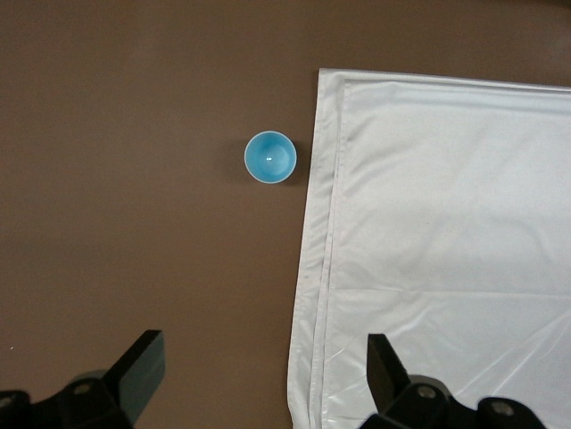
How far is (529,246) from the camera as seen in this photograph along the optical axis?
0.594 m

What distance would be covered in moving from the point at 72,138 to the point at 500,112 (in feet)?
2.382

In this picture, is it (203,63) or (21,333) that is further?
(21,333)

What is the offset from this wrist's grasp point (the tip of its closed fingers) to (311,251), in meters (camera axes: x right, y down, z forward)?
(0.051, -0.004, 0.441)

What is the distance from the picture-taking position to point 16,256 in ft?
2.028

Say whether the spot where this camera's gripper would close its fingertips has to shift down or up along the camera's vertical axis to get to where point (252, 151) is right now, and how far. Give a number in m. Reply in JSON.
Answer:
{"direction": "up", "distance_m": 0.172}

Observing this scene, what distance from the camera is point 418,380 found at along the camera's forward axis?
0.110 metres

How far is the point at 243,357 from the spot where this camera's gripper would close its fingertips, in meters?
0.510

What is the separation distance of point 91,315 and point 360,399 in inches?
20.34

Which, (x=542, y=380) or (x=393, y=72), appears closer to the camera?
(x=393, y=72)

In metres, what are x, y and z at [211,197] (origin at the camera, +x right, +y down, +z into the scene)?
(-0.133, -0.035, 0.601)

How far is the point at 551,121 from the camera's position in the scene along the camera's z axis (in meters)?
0.568

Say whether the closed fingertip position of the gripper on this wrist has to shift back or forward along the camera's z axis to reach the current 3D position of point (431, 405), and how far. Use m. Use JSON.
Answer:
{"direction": "back", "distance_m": 0.066}

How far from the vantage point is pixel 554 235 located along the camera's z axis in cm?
59.1

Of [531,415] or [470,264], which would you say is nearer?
[531,415]

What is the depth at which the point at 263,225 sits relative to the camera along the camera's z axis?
23.77 inches

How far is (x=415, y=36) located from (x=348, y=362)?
0.571 meters

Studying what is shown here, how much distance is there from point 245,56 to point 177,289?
0.418 m

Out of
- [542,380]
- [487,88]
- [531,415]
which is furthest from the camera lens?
[542,380]

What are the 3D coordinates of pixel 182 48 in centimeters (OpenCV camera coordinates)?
(-17.7, -28.3, 57.4)

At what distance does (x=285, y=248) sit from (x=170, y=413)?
382 millimetres

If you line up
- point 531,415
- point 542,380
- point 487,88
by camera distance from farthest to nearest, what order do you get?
point 542,380
point 487,88
point 531,415

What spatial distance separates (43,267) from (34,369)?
19.6cm

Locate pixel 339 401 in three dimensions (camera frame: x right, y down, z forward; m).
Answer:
(0.094, 0.337, 0.632)

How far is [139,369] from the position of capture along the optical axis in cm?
12.5

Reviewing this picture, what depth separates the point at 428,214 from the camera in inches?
23.31

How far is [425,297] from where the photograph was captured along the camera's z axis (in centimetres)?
60.8
